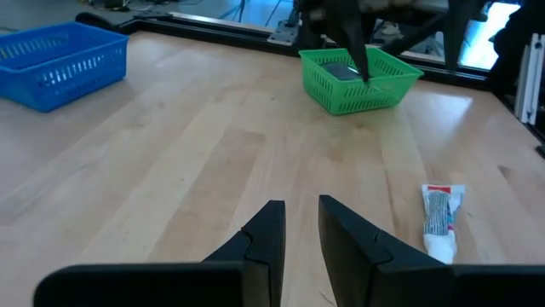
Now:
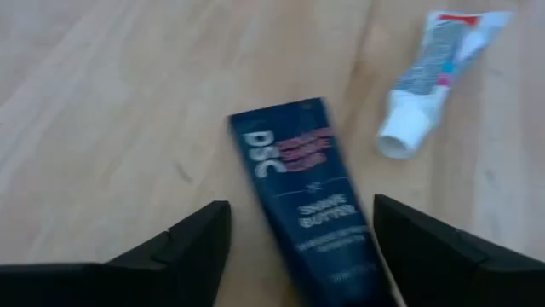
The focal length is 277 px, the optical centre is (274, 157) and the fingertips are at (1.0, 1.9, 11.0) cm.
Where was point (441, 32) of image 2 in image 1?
[434, 198]
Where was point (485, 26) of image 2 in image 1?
[456, 192]
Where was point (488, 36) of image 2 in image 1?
[460, 199]
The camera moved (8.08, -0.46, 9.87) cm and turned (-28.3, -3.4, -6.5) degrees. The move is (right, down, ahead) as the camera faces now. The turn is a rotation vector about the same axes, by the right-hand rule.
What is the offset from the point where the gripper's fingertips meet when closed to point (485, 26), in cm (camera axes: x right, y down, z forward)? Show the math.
Same point in image 1: (456, 192)
Lens distortion: too large to triangulate
Estimated depth ≈ 13.5 cm
Right of the camera ≈ 10.4 cm
Down from the camera ≈ -6.5 cm
From the fingertips = (right, down, depth) − fingertips = (10.4, -6.5, 13.5) − (1.0, 1.9, 11.0) = (9.4, -8.4, 2.5) cm
Between the fingers? no
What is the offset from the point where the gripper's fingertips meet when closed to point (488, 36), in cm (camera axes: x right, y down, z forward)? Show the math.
Same point in image 1: (460, 199)
Lens distortion: small
Without the rotation = (460, 199) rotated by (28.3, 3.4, 6.5) degrees = (493, 81)
Disparity in y = 81 − 36 = 45 px
Pixels from centre = 81 − 157 = -76 px
Depth = (focal length × move down − pixels from centre × move ahead) ÷ disparity = (277 × (-0.46) − (-76) × 9.87) ÷ 45 = (-127.42 − (-750.12)) ÷ 45 = 622.7 ÷ 45 = 13.8 cm
Right of the camera ≈ 10.8 cm
Down from the camera ≈ -6.1 cm
From the fingertips = (right, down, depth) − fingertips = (10.8, -6.1, 13.8) − (1.0, 1.9, 11.0) = (9.8, -8.0, 2.8) cm
Between the fingers? no
